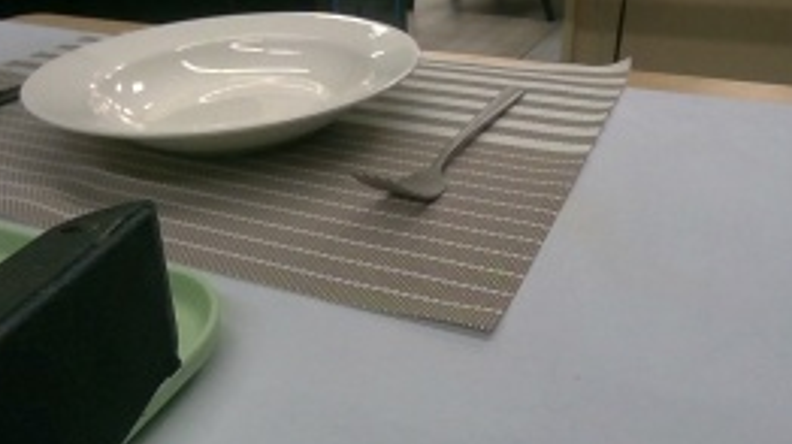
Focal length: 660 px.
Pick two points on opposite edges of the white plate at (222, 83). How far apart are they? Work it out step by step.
Real size ≈ 19.4 cm
Edges: (22, 96), (408, 72)
Apparent size = √((408 - 22)² + (96 - 72)²) = 387 px
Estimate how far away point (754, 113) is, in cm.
38.4
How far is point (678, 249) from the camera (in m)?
0.262
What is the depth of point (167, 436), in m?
0.188
